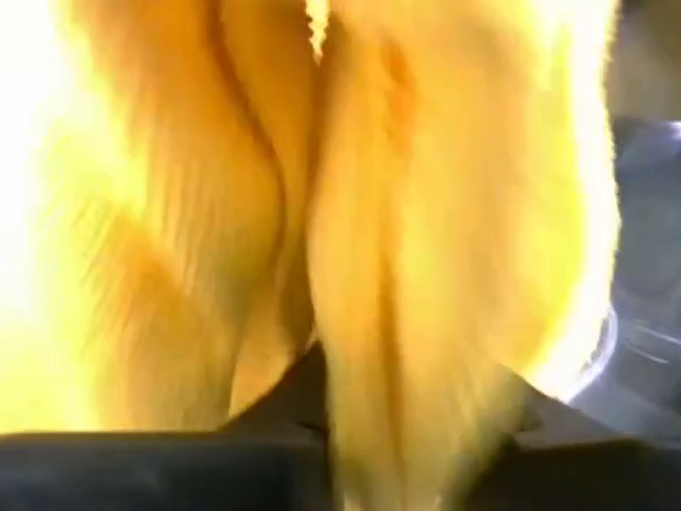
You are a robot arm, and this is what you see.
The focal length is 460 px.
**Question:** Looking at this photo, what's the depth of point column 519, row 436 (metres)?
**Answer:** 0.057

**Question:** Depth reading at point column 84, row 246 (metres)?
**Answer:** 0.126

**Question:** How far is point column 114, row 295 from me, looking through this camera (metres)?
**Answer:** 0.126

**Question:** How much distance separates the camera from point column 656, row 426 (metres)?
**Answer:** 0.192

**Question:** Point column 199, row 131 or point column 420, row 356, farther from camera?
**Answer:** point column 199, row 131

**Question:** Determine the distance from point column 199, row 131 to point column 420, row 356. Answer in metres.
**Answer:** 0.083

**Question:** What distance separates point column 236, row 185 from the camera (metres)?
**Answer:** 0.124

